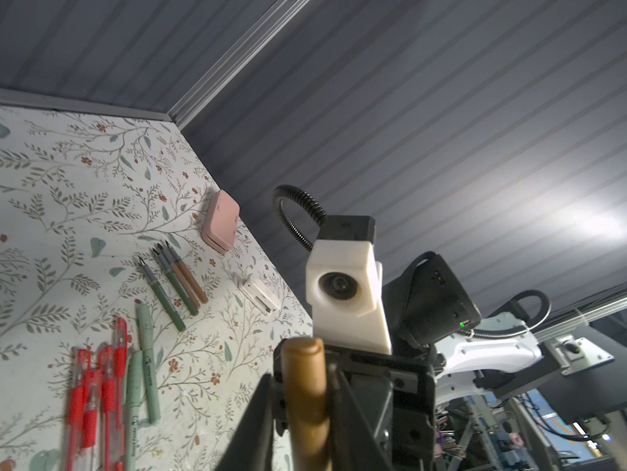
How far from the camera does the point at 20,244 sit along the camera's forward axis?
0.268m

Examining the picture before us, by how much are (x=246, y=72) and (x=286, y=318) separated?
0.593 metres

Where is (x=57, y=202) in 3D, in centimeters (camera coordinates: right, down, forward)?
(-33.0, -3.9, 32.1)

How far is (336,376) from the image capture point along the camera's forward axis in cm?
9.1

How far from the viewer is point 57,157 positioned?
0.349 m

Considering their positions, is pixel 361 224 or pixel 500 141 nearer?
pixel 361 224

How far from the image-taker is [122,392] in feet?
0.920

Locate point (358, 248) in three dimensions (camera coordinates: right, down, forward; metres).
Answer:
(0.019, 0.005, 0.117)

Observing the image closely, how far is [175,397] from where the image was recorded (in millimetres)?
335

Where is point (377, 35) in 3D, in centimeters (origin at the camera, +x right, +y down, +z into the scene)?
(14.3, -42.8, 61.2)

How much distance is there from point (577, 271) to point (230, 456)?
3.133ft

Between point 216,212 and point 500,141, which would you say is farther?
point 500,141

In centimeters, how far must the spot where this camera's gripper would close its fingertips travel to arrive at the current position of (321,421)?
1.6

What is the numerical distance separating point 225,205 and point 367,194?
0.371 meters

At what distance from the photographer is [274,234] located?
784 mm

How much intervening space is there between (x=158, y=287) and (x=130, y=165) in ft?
0.752

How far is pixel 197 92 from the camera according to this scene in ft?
2.205

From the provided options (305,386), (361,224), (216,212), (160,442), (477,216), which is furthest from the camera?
(477,216)

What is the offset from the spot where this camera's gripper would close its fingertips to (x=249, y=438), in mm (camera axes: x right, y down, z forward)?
(-11, -3, -30)

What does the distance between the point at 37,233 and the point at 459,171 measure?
0.795 m

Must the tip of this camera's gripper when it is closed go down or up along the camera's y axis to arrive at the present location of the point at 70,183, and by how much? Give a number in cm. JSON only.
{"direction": "up", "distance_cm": 11.9}

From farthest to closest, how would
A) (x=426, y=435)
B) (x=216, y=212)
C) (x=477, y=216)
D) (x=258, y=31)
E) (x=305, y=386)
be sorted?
1. (x=477, y=216)
2. (x=258, y=31)
3. (x=216, y=212)
4. (x=426, y=435)
5. (x=305, y=386)

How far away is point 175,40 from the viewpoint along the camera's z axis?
0.492 m

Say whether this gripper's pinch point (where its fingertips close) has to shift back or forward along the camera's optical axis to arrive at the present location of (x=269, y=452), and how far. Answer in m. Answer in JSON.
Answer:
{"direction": "back", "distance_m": 0.026}

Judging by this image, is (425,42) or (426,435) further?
(425,42)

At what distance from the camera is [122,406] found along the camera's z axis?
27.5 centimetres

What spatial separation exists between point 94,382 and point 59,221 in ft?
0.627
